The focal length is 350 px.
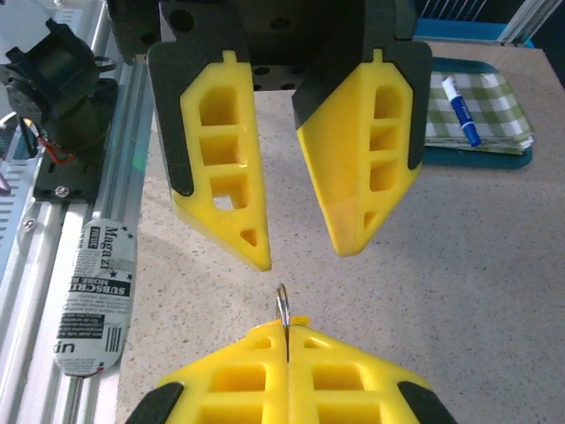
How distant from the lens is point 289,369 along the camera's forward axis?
0.222 feet

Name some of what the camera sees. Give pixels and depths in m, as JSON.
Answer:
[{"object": "blue-and-white pen", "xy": [461, 109], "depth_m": 0.531}]

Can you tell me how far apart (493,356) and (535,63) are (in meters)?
0.559

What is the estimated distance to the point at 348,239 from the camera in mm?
121

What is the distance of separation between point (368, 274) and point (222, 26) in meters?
0.371

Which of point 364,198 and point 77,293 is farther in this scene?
point 77,293

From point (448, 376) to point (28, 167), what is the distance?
0.560 m

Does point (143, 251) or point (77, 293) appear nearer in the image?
point (77, 293)

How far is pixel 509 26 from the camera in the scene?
0.694 metres

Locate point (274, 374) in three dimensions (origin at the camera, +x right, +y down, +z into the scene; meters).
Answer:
(-0.002, 0.031, 0.066)

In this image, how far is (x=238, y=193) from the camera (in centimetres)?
10.5

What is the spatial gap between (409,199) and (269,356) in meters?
0.441

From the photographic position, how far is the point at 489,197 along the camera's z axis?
49.1cm

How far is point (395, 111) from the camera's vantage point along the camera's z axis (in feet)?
0.366

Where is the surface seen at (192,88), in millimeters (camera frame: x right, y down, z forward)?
(-23, -33, 89)

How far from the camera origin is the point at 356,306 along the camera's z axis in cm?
40.0

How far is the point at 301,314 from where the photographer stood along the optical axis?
0.389 m

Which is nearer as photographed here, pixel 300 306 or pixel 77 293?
pixel 77 293
